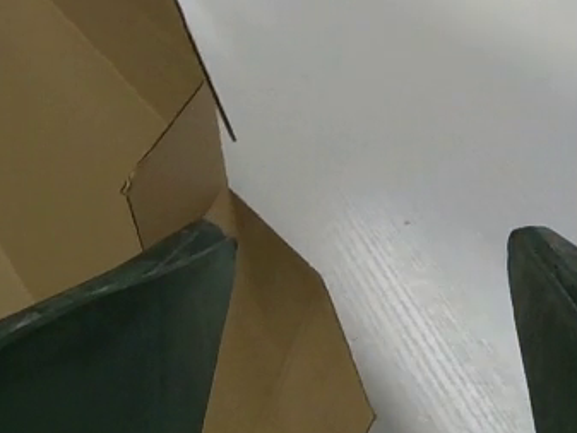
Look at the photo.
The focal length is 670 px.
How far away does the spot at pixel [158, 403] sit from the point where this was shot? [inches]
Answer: 4.3 inches.
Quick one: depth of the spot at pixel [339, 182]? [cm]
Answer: 43.4 centimetres.
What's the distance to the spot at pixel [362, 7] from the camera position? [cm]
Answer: 49.8 centimetres.
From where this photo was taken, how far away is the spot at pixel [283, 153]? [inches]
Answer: 18.1 inches.
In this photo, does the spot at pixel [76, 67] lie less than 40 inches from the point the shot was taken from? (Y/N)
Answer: Y.
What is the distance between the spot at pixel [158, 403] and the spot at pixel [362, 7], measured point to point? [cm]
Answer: 43.8 centimetres.
